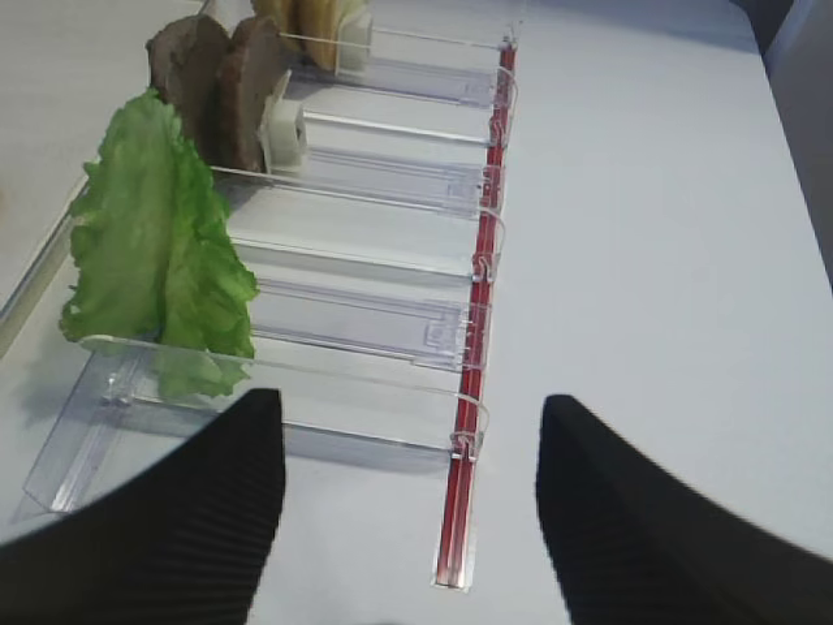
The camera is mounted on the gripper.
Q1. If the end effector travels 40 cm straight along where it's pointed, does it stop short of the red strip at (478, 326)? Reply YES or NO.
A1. NO.

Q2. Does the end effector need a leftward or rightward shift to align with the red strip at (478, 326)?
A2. Pretty sure it's right.

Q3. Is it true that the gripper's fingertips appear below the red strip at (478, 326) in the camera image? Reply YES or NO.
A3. YES.

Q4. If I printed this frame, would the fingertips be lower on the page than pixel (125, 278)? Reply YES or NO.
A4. YES.

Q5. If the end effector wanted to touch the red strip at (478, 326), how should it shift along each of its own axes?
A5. Go 3.3 cm to the right, 7.2 cm down and 20.2 cm forward.

